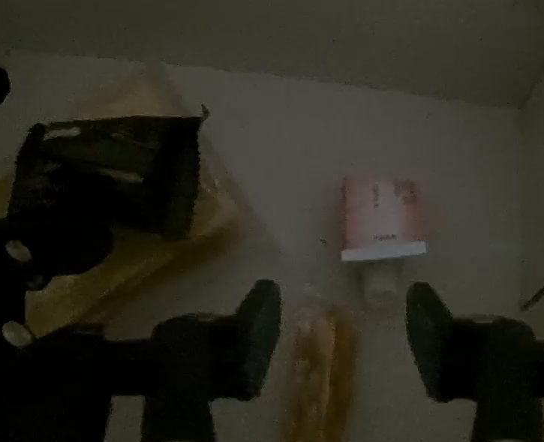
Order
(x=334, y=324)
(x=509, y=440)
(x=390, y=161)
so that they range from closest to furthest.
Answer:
(x=509, y=440), (x=334, y=324), (x=390, y=161)

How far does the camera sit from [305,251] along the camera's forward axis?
8.85 inches

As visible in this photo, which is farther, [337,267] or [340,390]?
[337,267]

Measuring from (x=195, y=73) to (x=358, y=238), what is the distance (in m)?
0.121

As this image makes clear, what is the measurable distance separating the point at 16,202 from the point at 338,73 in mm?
151

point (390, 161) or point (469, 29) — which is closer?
point (469, 29)

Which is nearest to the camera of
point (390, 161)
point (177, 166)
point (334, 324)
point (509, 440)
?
point (509, 440)

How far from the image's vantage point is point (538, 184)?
8.06 inches

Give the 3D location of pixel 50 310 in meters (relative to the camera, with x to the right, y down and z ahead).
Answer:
(-0.082, 0.034, 0.195)

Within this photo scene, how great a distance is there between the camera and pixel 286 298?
217 mm

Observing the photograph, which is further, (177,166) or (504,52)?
(504,52)

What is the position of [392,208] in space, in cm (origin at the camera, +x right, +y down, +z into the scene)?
(4.4, -0.4, 20.1)

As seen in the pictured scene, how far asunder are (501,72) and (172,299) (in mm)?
168

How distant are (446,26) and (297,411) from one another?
16.1cm

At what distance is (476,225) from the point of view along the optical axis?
0.225 m

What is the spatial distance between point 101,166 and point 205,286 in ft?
0.216

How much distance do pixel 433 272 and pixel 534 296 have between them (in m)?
0.043

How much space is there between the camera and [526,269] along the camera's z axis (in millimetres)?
206

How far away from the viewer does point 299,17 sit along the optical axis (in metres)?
0.223

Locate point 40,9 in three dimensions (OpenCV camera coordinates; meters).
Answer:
(-0.115, -0.098, 0.241)

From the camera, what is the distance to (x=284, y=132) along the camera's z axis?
248 millimetres

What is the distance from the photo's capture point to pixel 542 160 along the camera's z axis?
0.200 metres

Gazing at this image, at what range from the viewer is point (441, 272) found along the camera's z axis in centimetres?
21.8
